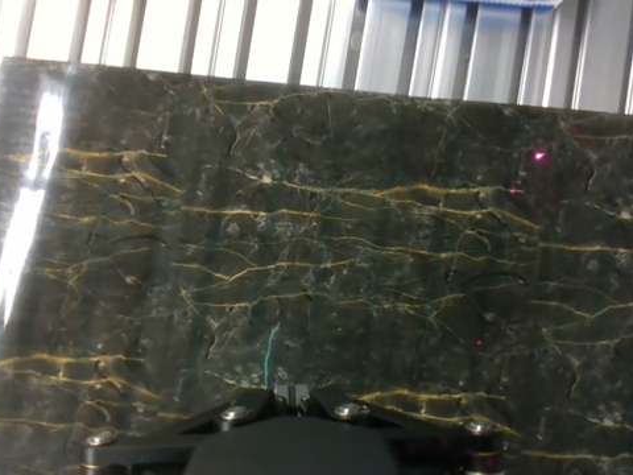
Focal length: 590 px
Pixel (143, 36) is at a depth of 44 centimeters.
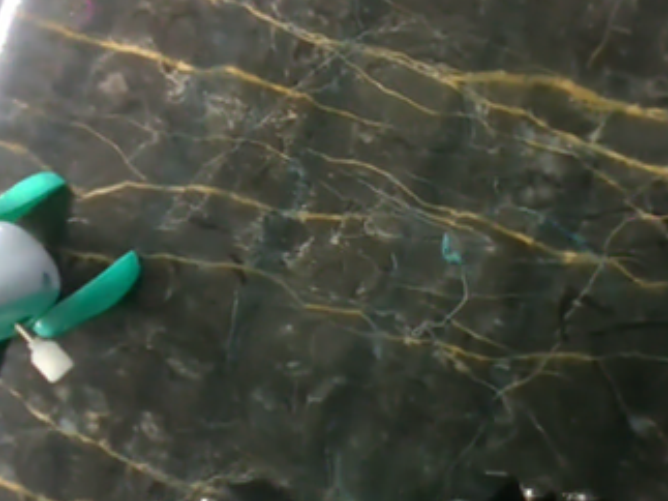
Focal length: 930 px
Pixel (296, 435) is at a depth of 29 centimeters.
